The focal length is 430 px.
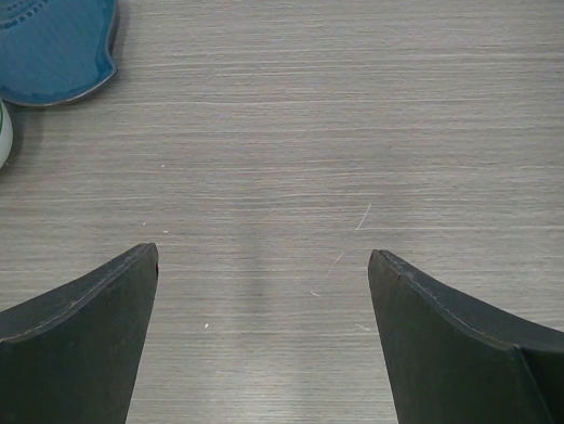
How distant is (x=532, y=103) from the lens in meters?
0.412

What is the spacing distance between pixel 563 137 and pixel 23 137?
0.519 metres

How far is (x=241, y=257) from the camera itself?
373 millimetres

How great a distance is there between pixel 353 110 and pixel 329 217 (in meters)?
0.110

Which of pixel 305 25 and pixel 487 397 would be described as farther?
pixel 305 25

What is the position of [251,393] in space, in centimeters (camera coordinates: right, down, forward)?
(-2.5, 14.6, 34.2)

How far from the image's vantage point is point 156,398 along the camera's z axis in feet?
1.121

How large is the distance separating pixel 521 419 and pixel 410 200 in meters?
0.334

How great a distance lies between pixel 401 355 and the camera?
0.384 feet

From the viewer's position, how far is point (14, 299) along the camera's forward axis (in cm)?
36.4

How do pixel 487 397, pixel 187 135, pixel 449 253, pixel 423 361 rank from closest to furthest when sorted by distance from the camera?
pixel 487 397 < pixel 423 361 < pixel 449 253 < pixel 187 135

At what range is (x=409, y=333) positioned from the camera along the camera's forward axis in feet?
0.361

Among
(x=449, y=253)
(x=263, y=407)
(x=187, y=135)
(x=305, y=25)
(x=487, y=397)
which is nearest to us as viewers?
(x=487, y=397)

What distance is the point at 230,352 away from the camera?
0.351 metres

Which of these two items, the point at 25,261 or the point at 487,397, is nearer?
the point at 487,397

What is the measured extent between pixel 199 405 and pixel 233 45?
0.340m

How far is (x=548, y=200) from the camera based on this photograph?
15.16 inches

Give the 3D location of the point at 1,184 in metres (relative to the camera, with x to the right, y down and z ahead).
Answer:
(-0.268, -0.026, 0.394)

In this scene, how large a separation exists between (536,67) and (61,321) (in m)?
0.480

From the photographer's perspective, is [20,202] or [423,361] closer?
[423,361]

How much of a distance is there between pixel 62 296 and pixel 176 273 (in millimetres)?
279

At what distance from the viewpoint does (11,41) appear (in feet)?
1.362

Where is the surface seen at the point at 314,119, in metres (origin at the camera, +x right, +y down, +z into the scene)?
(0.031, -0.088, 0.408)
